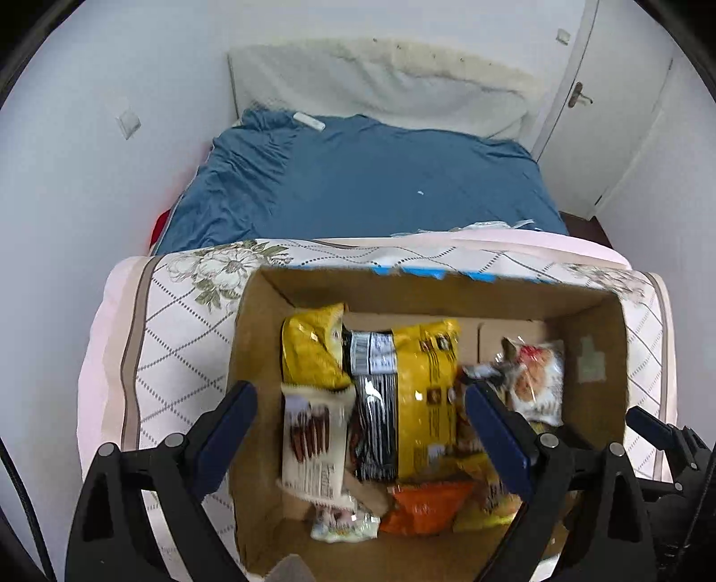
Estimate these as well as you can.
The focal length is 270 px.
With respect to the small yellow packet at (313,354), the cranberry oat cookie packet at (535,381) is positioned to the right in the frame.
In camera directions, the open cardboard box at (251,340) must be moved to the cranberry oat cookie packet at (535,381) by 263 millimeters to the right, 52 millimeters down and 42 millimeters forward.
